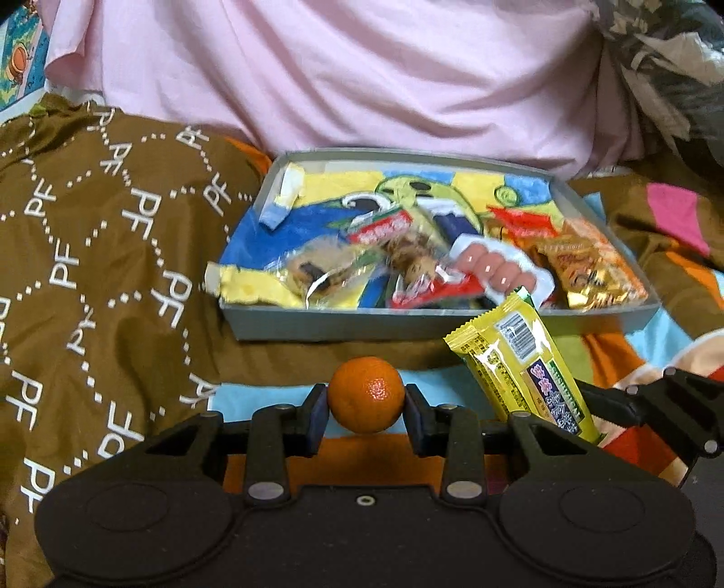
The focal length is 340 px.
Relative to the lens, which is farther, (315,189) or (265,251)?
(315,189)

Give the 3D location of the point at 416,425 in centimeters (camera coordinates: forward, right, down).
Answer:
(11.3, 1.8, 3.9)

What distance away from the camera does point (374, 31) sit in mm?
312

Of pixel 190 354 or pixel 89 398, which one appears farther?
pixel 190 354

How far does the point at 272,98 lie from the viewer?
1.101 ft

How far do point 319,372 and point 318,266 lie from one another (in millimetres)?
72

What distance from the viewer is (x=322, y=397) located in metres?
0.133

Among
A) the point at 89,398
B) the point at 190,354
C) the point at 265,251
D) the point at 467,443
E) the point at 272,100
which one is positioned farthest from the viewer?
the point at 272,100

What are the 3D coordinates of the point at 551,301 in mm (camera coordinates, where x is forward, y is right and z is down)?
(228, 140, -8)

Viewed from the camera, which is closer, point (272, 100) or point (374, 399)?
point (374, 399)

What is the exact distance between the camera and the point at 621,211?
0.284m

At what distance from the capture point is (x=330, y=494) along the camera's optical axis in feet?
0.198

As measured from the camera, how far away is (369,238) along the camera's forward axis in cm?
28.5

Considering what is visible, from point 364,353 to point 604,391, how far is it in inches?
5.95

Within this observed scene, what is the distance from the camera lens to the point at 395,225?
290 millimetres

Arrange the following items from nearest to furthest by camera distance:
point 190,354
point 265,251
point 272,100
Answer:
point 190,354 < point 265,251 < point 272,100

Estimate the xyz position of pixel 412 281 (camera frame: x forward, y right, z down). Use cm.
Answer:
(21.2, 2.9, -1.9)

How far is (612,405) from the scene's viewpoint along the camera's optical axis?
138mm

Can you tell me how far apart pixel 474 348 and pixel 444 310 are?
40 millimetres

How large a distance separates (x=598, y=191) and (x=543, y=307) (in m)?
0.230

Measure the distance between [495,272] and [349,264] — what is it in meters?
0.107

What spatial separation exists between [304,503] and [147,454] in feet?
0.140

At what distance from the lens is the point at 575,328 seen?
21.9 cm
